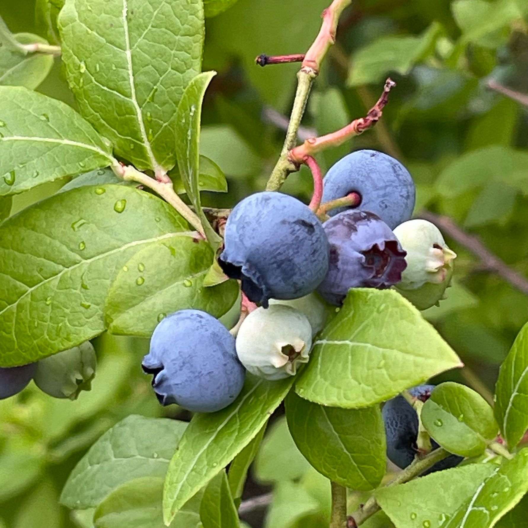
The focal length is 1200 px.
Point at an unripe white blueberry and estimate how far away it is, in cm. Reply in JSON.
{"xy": [274, 341], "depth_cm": 15.2}
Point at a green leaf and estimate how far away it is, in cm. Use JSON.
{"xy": [193, 145], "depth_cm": 16.1}
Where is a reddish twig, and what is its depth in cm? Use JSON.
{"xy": [343, 132], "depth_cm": 16.0}
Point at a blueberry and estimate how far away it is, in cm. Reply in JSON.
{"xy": [274, 247], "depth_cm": 15.1}
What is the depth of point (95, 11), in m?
0.178
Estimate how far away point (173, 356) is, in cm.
15.8
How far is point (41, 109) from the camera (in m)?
0.176
